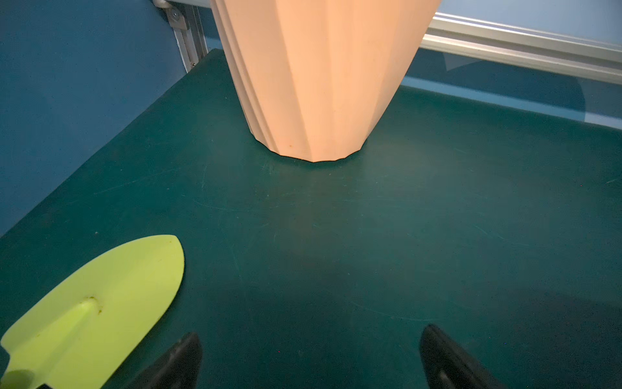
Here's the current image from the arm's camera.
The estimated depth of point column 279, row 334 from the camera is 0.143 m.
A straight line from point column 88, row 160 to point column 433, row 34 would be 0.423 m long.
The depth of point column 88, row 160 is 0.211 m.
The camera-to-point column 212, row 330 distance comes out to 0.141 m.
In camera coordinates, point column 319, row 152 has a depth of 0.213 m.
